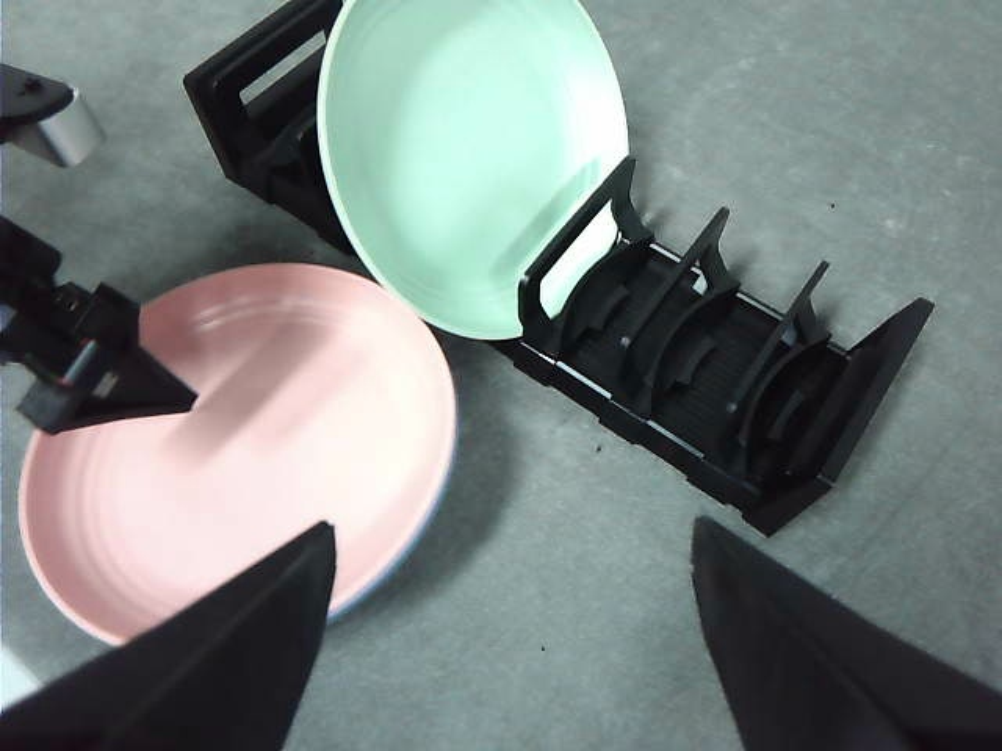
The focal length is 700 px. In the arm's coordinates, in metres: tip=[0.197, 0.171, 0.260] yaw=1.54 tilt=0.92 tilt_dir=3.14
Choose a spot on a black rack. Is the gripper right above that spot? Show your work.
Black rack: at (703, 377)
Going straight down, the gripper lands at: (526, 707)
Offset right in the image ≈ 0.101 m
Offset up in the image ≈ 0.169 m
Image right, in the arm's axes = (cos(yaw), sin(yaw)) = (cos(1.54), sin(1.54)) = (0.031, 1.000)
Image up, in the arm's axes = (-sin(yaw), cos(yaw)) = (-1.000, 0.031)
Move = offset right × image right + offset up × image up = 0.101 × (0.031, 1.000) + 0.169 × (-1.000, 0.031) = (-0.166, 0.106) m
New position = tip + move = (0.197, 0.171) + (-0.166, 0.106) = (0.031, 0.277) m
Distance to move = √((-0.166)² + 0.106²) = 0.197 m
Lined up (within 0.02 m)? 0.197 ≥ 0.02, so no
